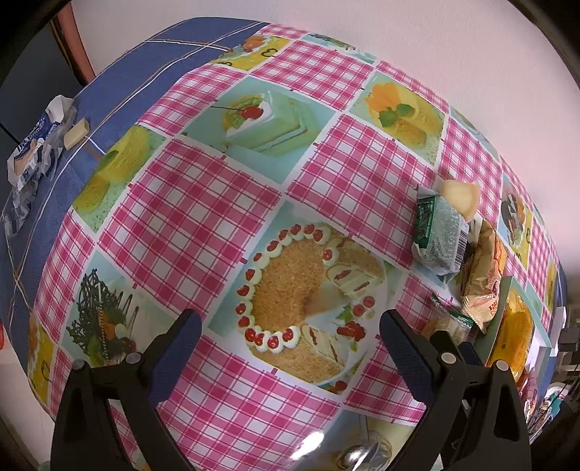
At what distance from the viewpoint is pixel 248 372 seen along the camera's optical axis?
0.450ft

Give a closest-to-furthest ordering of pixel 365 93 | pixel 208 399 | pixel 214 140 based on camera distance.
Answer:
pixel 208 399 → pixel 214 140 → pixel 365 93

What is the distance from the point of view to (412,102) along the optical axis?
0.21 metres

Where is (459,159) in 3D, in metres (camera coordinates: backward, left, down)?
(-0.200, -0.211, -0.111)

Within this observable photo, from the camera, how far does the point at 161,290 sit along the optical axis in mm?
142

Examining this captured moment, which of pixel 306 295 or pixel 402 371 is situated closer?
pixel 402 371

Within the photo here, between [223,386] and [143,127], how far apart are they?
24.9 centimetres

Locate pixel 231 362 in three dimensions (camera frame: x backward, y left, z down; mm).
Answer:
(-137, 40, 79)

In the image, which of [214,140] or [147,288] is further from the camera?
[214,140]

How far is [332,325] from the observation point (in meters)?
0.15

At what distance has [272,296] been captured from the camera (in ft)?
0.49

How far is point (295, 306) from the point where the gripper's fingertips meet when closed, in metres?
0.02

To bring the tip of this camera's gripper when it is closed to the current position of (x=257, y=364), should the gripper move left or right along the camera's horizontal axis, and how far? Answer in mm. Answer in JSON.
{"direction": "left", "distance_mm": 21}

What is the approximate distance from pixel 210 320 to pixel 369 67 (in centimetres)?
34.6

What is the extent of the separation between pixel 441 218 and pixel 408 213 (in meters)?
0.03

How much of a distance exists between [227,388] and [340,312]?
10.0cm

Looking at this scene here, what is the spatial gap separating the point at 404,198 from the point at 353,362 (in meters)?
0.15

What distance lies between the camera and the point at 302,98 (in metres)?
0.20

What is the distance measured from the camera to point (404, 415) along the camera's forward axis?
138 mm

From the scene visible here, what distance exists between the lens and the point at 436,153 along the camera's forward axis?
0.20m

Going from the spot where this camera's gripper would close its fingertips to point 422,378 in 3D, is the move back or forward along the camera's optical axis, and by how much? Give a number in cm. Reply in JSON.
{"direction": "back", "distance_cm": 6.9}

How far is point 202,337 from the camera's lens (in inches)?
5.46

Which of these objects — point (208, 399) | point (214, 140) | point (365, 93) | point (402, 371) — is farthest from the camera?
point (365, 93)

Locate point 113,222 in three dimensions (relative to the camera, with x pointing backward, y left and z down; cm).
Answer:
(-14.6, 15.1, -2.3)

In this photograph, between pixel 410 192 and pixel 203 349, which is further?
pixel 410 192

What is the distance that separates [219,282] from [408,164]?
206 mm

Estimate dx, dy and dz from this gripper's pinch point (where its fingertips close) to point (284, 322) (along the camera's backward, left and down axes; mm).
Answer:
(-18, 3, 16)
